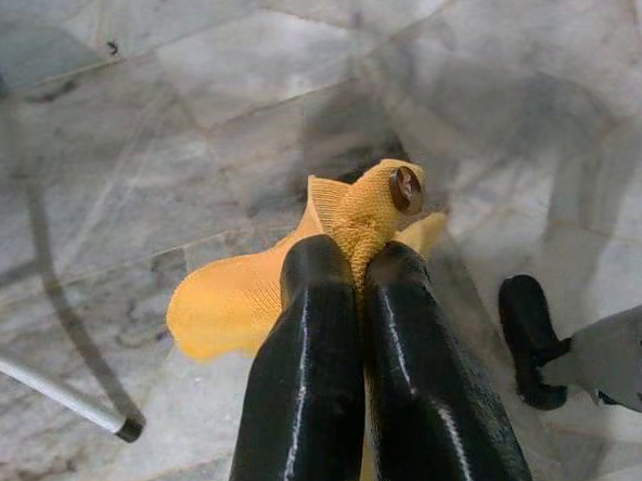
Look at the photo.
> From where the camera sits, does the yellow cloth at (246,296) lie nearer than point (126,169)? Yes or no?
Yes
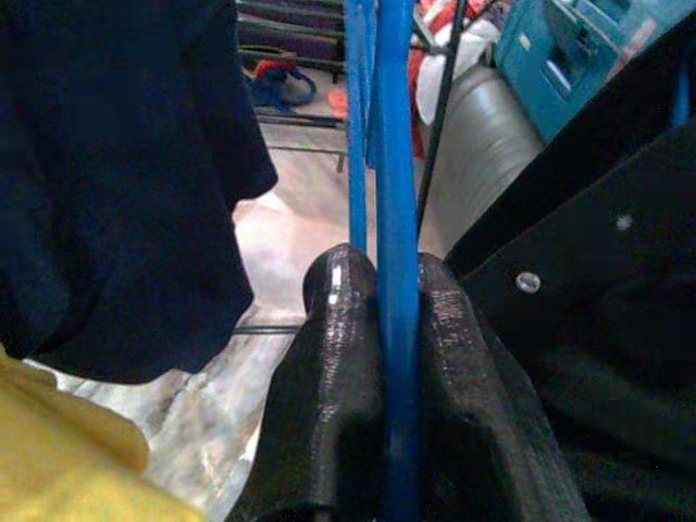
> From where the camera sits, does point (518,67) lie nearer than point (275,262)? Yes or no?
Yes
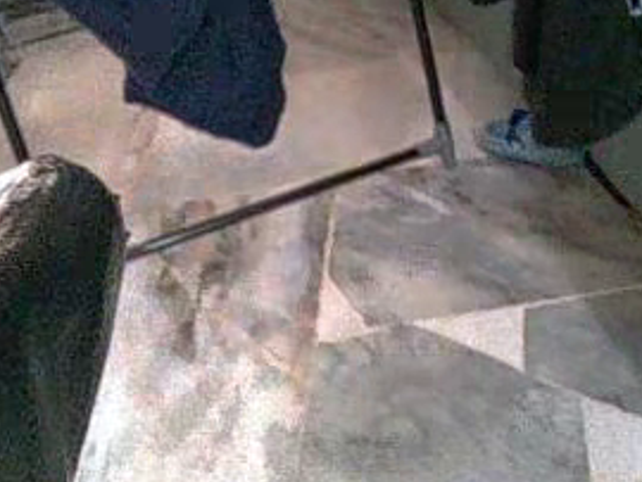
> From where the camera sits, does point (607,1) lie nearer than point (103,471)? Yes or no?
Yes
